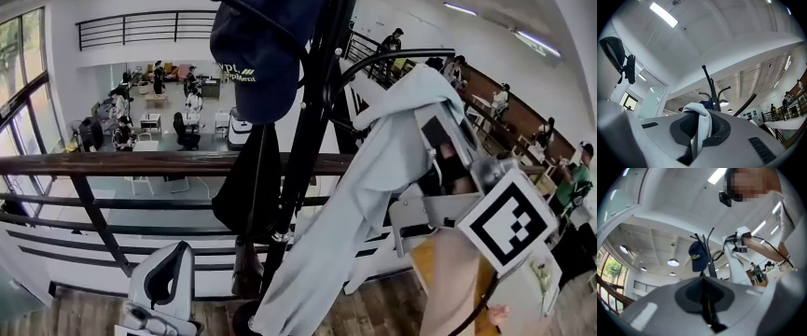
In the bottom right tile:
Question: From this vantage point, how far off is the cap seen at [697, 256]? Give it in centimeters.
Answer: 34.4cm

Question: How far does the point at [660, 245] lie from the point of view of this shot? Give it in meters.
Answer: 2.749m

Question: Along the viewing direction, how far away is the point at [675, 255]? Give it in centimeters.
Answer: 374.1cm

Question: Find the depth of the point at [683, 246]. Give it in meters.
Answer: 3.169m

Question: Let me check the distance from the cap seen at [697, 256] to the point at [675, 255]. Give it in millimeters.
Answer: 4043mm

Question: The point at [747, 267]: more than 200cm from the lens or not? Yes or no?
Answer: yes

